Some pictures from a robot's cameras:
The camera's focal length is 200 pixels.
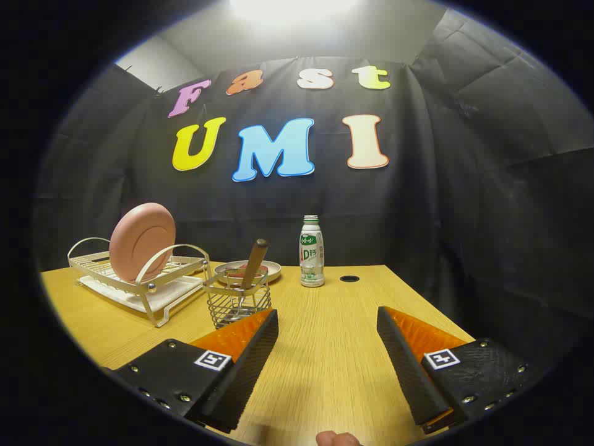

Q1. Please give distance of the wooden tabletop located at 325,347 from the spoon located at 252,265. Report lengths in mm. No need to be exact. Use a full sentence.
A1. The distance from the wooden tabletop located at 325,347 to the spoon located at 252,265 is 144 mm.

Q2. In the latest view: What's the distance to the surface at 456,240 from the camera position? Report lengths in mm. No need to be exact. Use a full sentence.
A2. Looking through the camera, the surface at 456,240 is about 525 mm away.

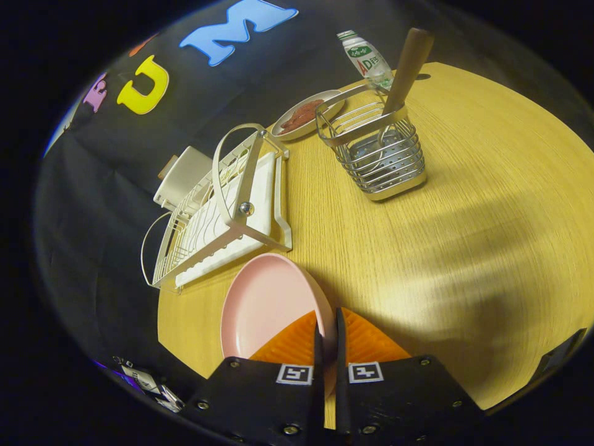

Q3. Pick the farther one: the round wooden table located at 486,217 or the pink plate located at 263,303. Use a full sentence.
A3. Out of the round wooden table located at 486,217 and the pink plate located at 263,303, the one further from the camera is the pink plate.

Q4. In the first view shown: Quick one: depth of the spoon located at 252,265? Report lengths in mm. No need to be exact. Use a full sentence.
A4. From the lens, the spoon located at 252,265 is about 206 mm away.

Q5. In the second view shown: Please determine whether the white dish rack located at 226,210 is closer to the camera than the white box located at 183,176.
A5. yep

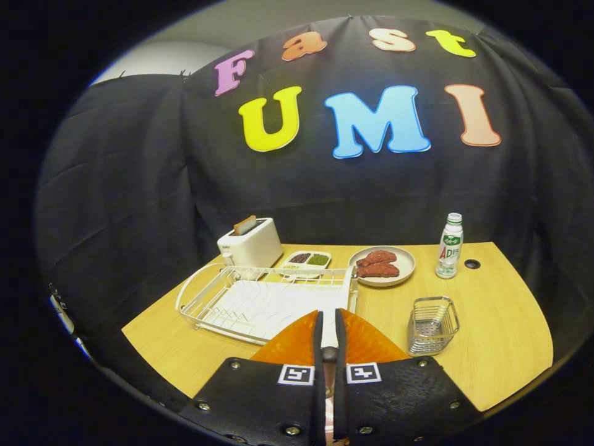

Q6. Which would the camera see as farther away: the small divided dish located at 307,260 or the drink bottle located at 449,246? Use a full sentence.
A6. Between the small divided dish located at 307,260 and the drink bottle located at 449,246, the object deeper in the scene is the small divided dish.

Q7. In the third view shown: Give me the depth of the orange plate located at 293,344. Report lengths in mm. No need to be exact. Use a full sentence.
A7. The orange plate located at 293,344 has a depth from the camera of 89 mm.

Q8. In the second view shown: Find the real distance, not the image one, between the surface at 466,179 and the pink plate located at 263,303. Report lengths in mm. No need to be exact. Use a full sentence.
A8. The actual distance between the surface at 466,179 and the pink plate located at 263,303 is close to 254 mm.

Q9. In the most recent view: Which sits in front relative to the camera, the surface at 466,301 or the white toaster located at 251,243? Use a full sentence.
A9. Of the surface at 466,301 and the white toaster located at 251,243, the one in front from the camera's view is the surface at 466,301.

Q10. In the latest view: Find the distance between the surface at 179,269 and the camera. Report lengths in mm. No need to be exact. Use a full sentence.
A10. The range from the camera to the surface at 179,269 is 931 mm.

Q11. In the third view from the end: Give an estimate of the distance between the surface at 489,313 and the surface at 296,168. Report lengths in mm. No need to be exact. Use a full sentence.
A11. The distance from the surface at 489,313 to the surface at 296,168 is 860 mm.

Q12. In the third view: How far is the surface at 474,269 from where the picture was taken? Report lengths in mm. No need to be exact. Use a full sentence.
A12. From the lens, the surface at 474,269 is about 404 mm away.

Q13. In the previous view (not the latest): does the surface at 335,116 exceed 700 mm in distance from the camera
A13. nope

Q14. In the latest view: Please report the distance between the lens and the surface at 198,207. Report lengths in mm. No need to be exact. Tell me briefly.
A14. The scene depth at the surface at 198,207 is 1020 mm.

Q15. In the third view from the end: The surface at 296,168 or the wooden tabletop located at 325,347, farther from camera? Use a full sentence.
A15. As for the surface at 296,168 and the wooden tabletop located at 325,347, the farther away is the surface at 296,168.

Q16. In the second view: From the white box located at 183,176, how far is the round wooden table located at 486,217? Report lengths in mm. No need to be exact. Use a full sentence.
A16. The Euclidean distance from the white box located at 183,176 to the round wooden table located at 486,217 measures 661 mm.

